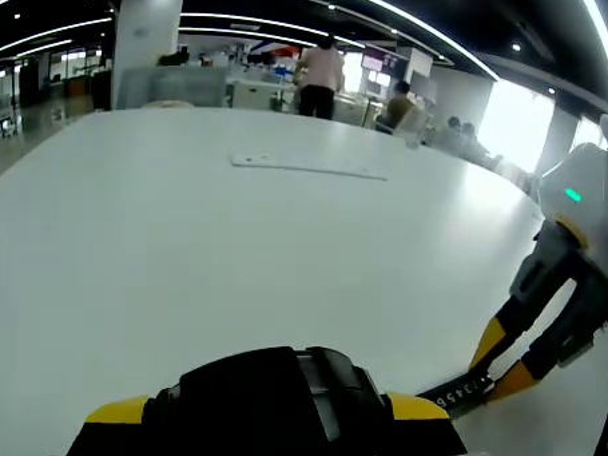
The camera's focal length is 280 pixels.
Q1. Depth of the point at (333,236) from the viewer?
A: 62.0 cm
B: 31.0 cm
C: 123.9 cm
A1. B: 31.0 cm

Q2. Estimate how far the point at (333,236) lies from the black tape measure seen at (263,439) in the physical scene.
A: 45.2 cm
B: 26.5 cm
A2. B: 26.5 cm

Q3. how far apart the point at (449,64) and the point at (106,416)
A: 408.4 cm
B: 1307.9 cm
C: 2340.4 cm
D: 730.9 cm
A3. D: 730.9 cm

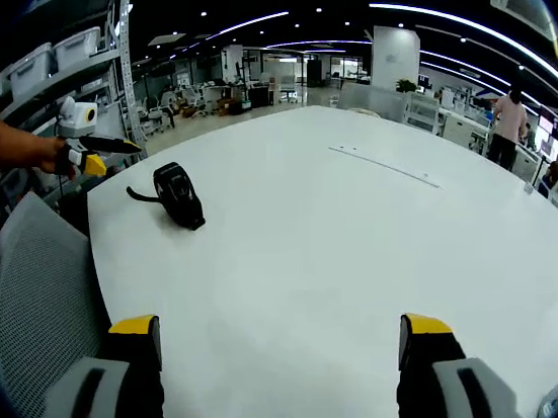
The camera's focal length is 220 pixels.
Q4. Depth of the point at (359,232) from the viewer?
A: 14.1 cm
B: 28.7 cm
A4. B: 28.7 cm

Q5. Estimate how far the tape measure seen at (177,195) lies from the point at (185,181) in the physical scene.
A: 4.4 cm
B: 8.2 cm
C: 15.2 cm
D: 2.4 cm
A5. D: 2.4 cm

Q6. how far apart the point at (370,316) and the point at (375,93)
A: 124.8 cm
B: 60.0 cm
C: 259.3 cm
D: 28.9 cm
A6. A: 124.8 cm

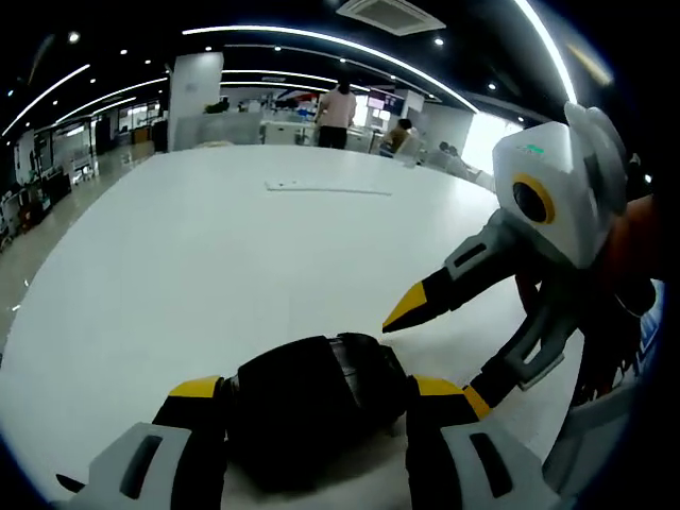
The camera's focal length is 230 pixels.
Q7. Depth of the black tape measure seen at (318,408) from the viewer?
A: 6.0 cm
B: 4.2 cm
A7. A: 6.0 cm

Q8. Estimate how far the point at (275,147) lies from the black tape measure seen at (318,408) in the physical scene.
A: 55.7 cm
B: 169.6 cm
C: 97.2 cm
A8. C: 97.2 cm

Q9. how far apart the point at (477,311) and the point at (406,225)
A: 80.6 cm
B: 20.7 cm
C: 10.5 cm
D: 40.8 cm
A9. B: 20.7 cm

